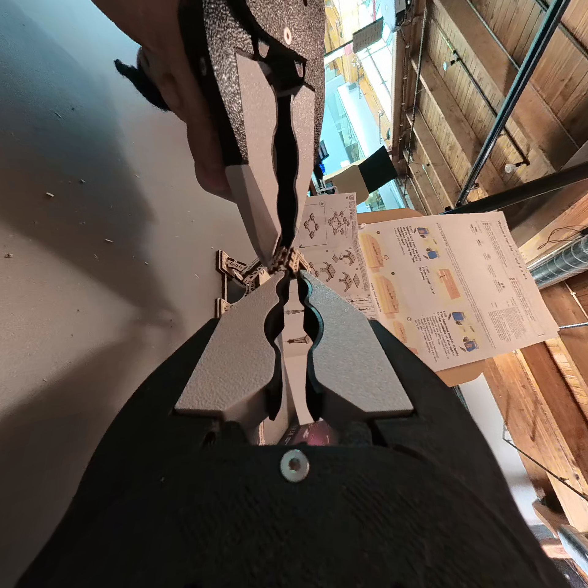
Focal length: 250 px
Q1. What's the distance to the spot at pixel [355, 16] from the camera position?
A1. 475.0 cm.

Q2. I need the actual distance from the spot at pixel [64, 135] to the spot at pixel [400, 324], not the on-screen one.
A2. 44.2 cm.

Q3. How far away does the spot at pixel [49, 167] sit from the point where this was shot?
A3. 12.6 cm.

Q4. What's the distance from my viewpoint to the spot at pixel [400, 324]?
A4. 42.0 cm.

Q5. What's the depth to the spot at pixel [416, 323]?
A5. 42.4 cm.

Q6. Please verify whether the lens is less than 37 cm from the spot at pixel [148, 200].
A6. Yes.

